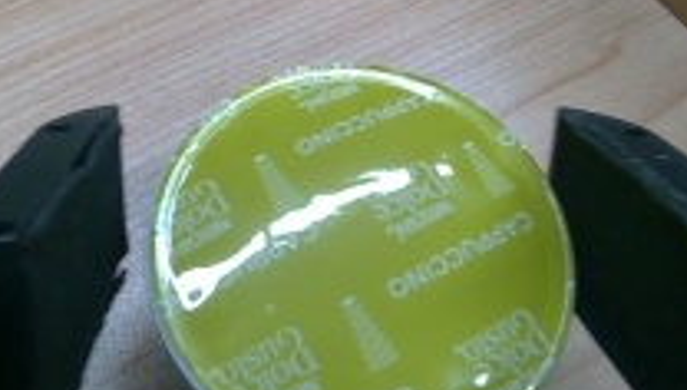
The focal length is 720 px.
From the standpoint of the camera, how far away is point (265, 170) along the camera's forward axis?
82 millimetres

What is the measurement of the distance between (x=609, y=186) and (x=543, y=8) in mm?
88

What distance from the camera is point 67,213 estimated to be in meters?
0.071

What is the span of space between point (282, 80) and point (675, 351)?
51 millimetres

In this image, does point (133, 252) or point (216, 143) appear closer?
point (216, 143)

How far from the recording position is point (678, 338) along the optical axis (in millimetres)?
74

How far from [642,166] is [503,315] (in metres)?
0.022

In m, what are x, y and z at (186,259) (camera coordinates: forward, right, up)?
(0.077, -0.017, -0.007)

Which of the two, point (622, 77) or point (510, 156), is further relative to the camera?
point (622, 77)

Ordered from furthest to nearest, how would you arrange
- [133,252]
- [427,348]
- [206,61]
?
[206,61]
[133,252]
[427,348]

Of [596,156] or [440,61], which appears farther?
[440,61]

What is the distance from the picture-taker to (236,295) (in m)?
0.075

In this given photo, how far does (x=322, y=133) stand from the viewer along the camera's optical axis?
85mm

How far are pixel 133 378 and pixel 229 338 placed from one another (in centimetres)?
5.1

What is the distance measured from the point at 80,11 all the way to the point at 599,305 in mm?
115

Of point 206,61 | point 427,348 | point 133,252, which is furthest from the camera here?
point 206,61

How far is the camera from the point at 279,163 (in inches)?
3.23

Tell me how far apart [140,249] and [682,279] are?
0.248ft

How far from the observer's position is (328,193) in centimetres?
8.1

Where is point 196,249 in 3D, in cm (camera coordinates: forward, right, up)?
(7.7, -1.6, -0.6)

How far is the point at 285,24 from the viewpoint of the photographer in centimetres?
15.1

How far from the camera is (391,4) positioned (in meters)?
0.157

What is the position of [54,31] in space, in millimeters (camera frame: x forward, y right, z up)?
(143, -61, 34)
